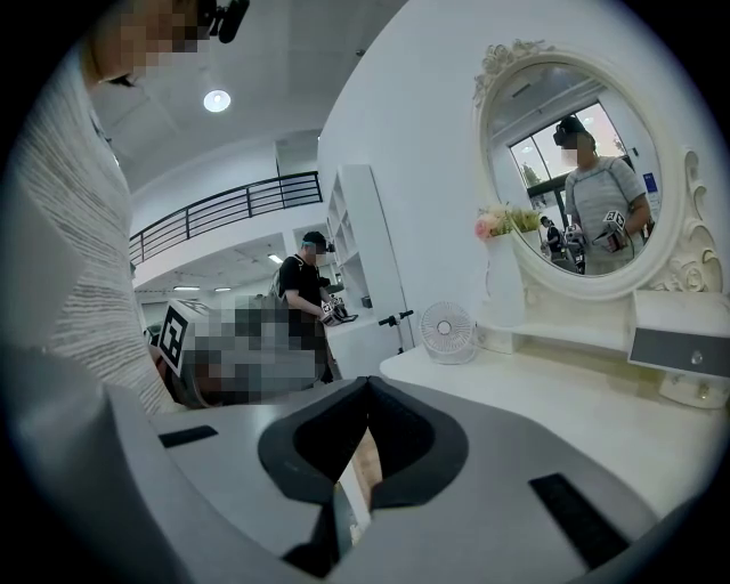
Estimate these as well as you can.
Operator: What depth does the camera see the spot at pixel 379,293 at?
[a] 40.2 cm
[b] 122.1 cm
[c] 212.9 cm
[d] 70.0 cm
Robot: b
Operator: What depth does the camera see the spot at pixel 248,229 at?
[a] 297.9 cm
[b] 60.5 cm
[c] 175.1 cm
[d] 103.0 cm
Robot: a
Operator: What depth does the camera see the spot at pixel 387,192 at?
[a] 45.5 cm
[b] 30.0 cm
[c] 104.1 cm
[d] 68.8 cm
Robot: c
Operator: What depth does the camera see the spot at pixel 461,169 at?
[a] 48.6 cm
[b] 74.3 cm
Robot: a
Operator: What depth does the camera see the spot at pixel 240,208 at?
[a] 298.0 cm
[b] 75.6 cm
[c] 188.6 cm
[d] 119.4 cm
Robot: a
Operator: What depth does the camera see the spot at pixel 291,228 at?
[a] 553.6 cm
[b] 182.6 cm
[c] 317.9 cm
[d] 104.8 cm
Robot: c
